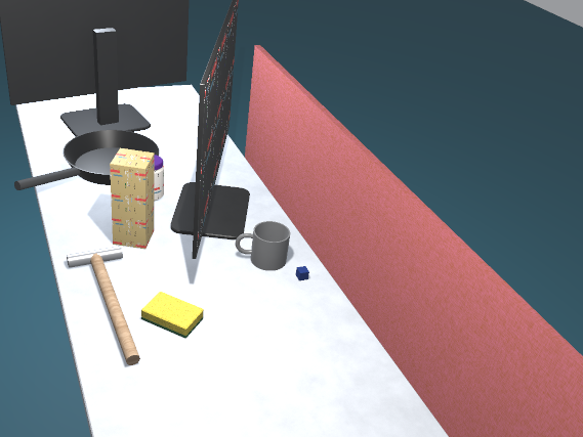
Q1. The pan at column 92, row 157 — depth?
A1. 1.75 meters

Q2. How far away from the viewer does the surface at column 115, row 315 sit?
A2. 1.24 meters

Q3. How much distance lies between the monitor at column 210, row 150 and the pan at column 92, row 157, point to point?
A3. 0.54 meters

Q4. which is nearer, the mug at column 265, row 250 or the surface at column 143, row 91
A4. The mug at column 265, row 250

Q5. what is distance between the box at column 132, row 198 and the surface at column 121, row 17
A5. 0.65 meters

Q6. Distance of the monitor at column 210, row 150 from the lens?
A6. 1.35 meters

